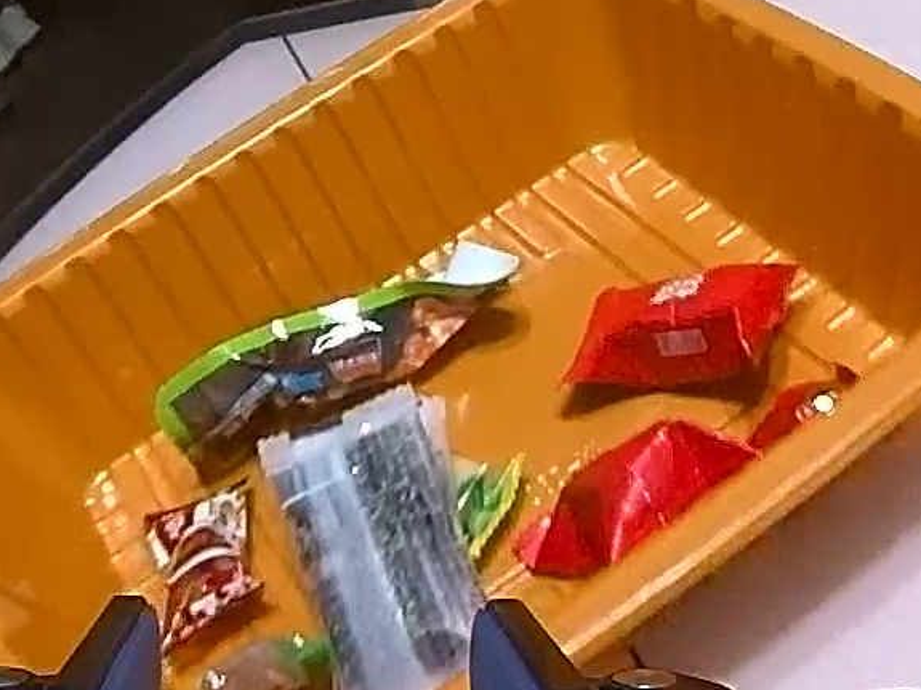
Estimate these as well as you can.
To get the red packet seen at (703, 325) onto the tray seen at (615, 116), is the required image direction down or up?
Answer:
Up.
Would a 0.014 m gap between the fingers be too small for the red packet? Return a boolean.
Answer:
True
